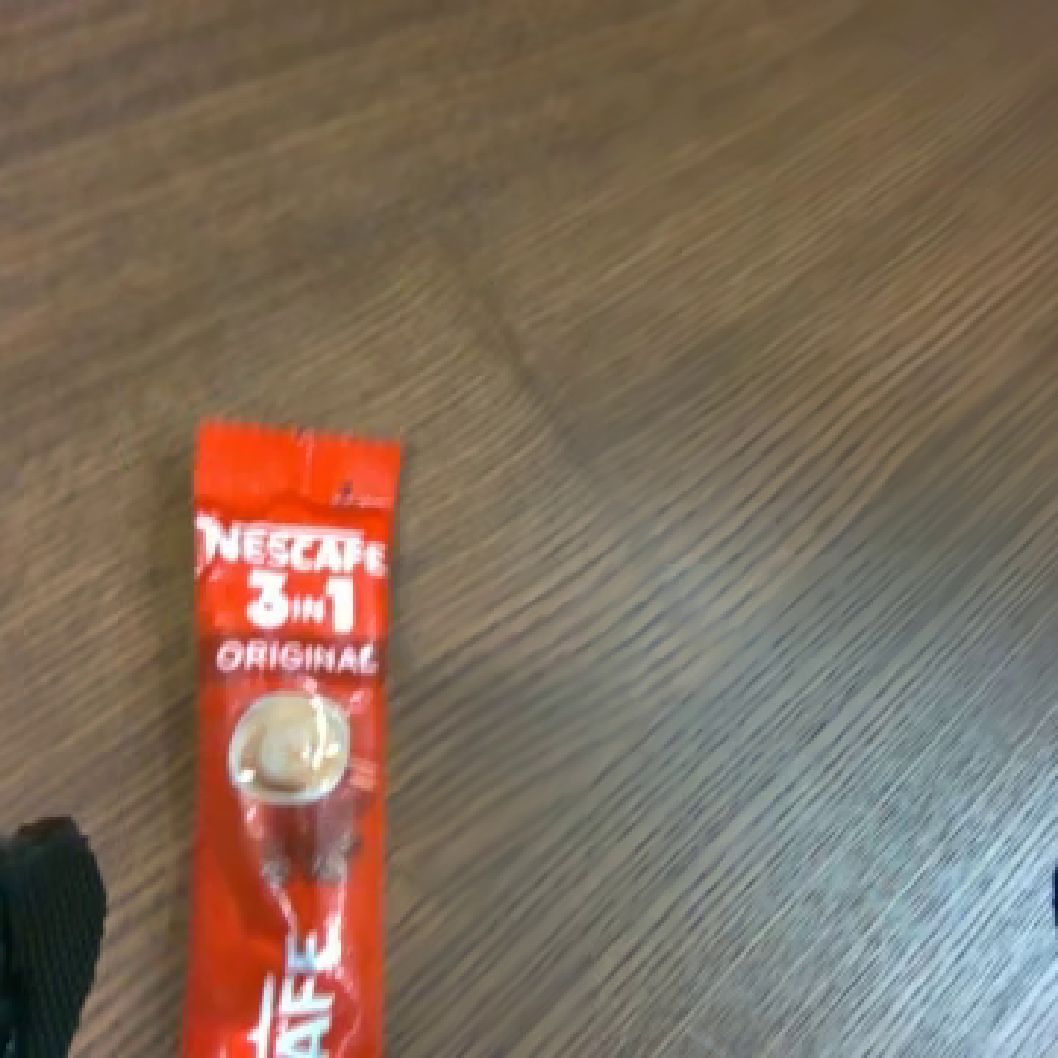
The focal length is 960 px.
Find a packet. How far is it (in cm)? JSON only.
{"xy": [298, 486], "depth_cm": 15.8}
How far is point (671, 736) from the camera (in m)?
0.18
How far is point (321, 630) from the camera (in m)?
0.15
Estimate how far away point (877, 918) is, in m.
0.19
